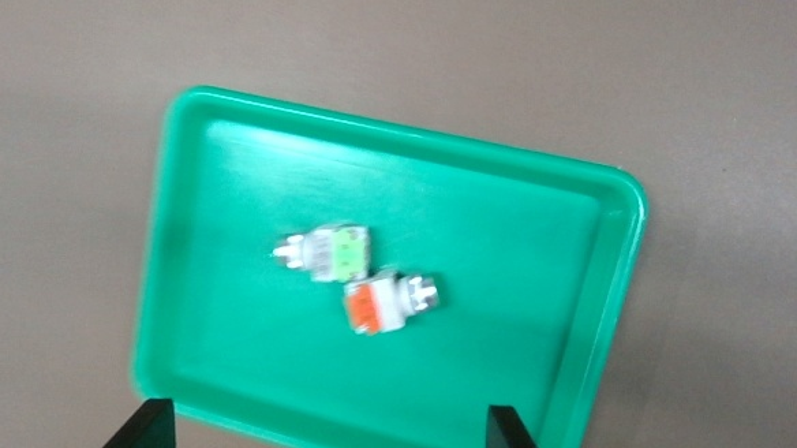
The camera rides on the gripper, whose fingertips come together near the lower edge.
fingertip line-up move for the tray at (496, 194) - right: 4.0 inches; up: 2.8 inches
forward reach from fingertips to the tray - 8.4 inches
